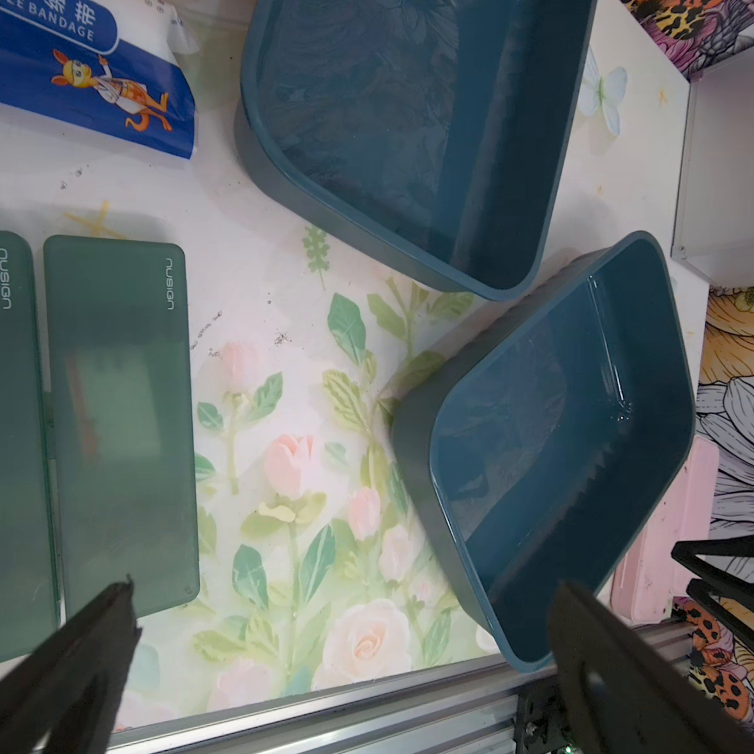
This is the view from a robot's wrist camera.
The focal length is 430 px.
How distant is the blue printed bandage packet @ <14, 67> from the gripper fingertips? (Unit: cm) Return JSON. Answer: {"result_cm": 26.9}
